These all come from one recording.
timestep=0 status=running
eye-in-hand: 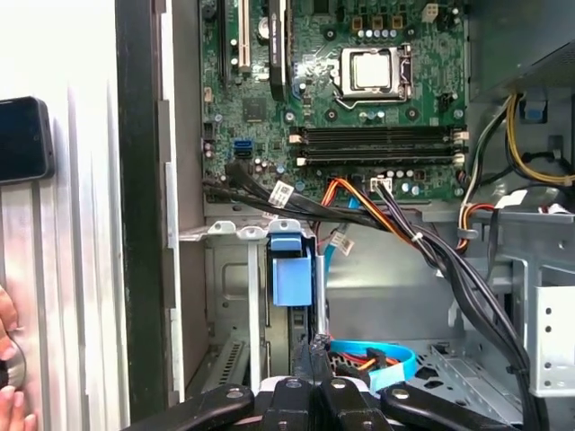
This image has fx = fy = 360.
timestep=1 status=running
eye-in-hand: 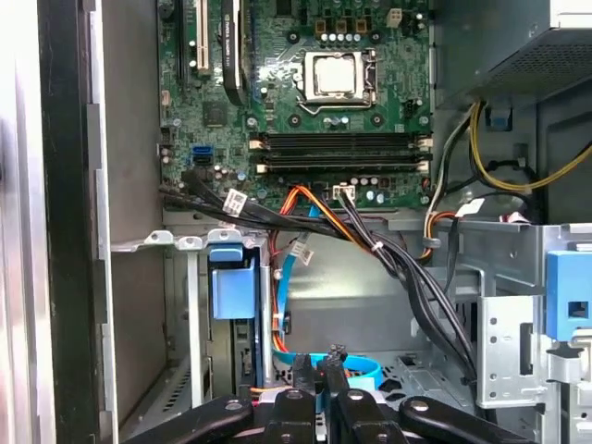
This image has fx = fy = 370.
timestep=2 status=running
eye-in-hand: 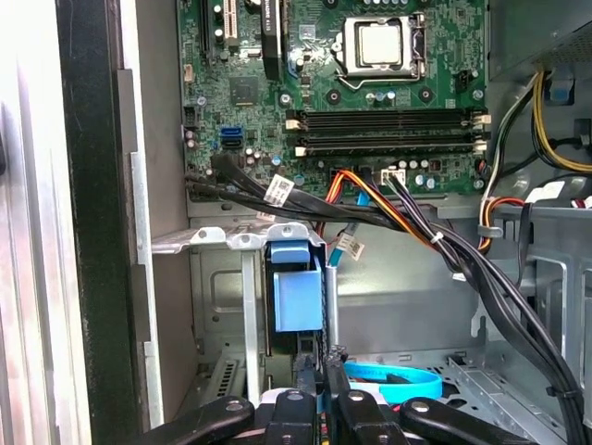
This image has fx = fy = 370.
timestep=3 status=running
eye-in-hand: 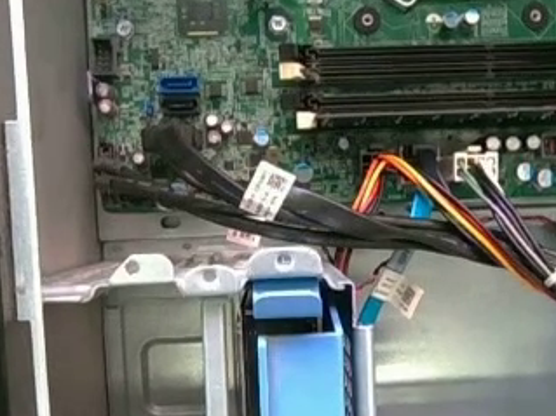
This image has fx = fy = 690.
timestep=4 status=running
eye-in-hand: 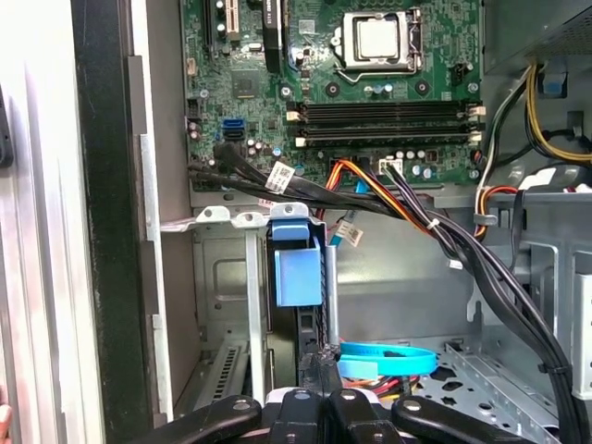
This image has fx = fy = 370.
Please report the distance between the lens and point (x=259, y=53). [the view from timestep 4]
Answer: It's about 295 millimeters away.
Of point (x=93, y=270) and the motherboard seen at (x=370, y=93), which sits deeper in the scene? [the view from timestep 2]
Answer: The farther one is the motherboard seen at (x=370, y=93).
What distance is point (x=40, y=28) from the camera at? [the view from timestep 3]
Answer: Roughly 239 millimeters from the viewpoint.
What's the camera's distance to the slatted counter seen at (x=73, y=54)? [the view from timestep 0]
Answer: Depth: 347 millimeters.
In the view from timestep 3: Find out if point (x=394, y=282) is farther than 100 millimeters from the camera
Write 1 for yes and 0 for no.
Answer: 1
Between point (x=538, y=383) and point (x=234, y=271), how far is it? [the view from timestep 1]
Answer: Somewhere around 175 millimeters.
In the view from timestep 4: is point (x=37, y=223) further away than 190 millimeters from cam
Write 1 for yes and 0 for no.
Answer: 1
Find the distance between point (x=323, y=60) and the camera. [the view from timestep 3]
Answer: Estimated at 296 millimeters.
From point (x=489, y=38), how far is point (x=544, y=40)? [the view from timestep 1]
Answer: approx 50 millimeters
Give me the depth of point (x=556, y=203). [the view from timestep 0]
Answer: 292 millimeters or so.
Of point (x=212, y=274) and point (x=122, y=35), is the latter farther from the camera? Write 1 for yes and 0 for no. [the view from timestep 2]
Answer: 0
